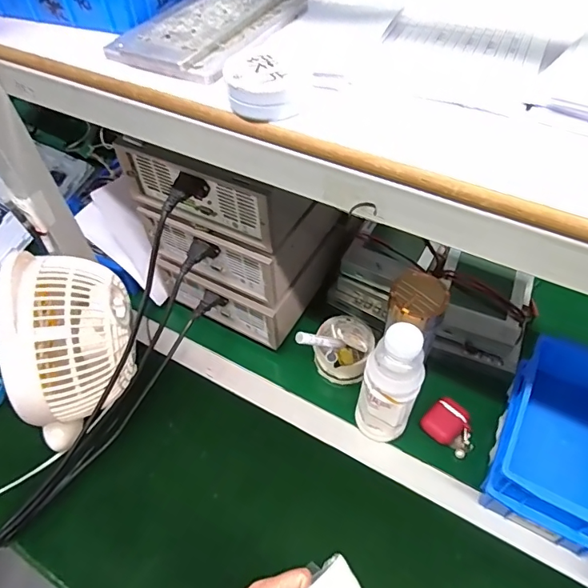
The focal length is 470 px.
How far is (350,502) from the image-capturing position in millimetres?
596

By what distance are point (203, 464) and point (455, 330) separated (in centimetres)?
39.9

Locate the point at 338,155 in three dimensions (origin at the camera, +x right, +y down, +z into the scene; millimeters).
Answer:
(31, -97, 324)

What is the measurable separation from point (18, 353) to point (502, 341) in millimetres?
608

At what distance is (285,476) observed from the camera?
0.618 metres

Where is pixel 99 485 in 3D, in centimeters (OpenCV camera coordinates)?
(-25.1, 24.6, 60.7)

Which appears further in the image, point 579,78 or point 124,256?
point 124,256

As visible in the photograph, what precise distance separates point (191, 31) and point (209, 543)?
0.565 metres

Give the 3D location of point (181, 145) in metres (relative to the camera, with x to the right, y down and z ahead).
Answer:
(-0.114, -0.150, 0.465)

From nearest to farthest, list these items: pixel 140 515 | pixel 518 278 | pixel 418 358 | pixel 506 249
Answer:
pixel 506 249 < pixel 418 358 < pixel 140 515 < pixel 518 278

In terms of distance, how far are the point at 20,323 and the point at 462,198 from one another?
469 millimetres

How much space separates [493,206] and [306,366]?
51.1 cm

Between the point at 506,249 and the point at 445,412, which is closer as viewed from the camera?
the point at 506,249

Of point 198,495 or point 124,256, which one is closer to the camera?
point 198,495

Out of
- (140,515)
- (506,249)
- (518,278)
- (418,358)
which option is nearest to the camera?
(506,249)

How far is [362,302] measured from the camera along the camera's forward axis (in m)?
0.752

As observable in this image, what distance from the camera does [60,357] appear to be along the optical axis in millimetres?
527

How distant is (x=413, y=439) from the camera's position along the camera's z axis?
0.656 metres

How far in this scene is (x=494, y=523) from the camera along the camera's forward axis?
1.901ft

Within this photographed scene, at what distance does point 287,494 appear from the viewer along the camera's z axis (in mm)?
609

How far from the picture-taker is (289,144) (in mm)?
344

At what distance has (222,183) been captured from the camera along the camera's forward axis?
0.516 metres

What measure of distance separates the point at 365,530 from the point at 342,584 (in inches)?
7.80
